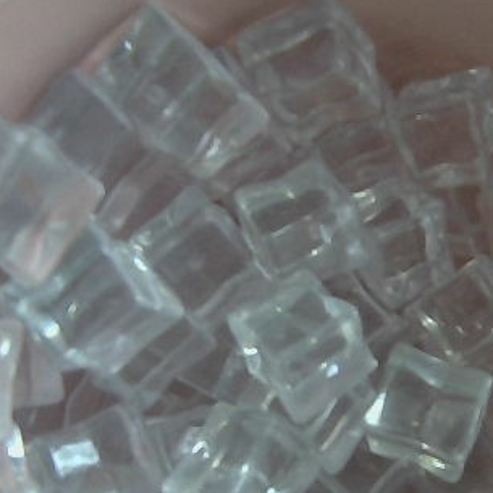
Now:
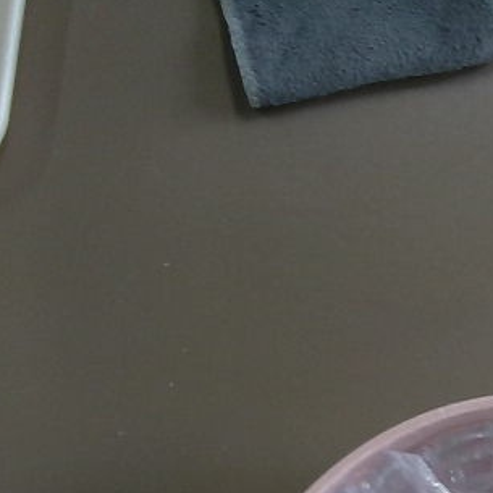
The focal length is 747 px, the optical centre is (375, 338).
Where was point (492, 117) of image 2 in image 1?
out of view
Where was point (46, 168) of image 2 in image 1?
out of view
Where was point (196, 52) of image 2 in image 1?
out of view
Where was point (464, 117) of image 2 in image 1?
out of view
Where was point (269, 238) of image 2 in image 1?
out of view
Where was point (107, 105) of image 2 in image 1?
out of view
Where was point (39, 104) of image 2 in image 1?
out of view
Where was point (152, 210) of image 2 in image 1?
out of view
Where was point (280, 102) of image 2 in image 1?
out of view
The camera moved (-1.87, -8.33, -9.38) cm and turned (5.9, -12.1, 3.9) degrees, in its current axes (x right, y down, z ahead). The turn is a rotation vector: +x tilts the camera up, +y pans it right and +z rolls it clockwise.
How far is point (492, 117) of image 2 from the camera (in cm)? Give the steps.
Same point in image 1: out of view, so can't triangulate
Depth ~ 34.8 cm
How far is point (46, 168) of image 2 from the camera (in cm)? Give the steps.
Same point in image 1: out of view, so can't triangulate
Depth ~ 33.5 cm
